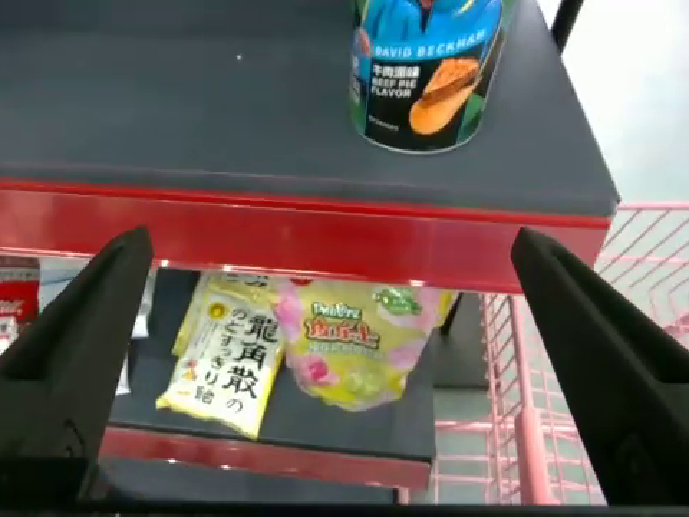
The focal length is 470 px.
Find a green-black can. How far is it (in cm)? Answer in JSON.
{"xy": [428, 72], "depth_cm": 19.0}
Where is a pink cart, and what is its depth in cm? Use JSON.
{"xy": [533, 443], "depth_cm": 34.0}
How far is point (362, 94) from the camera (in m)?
0.216
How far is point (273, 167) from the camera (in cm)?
22.0
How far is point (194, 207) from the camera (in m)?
0.218
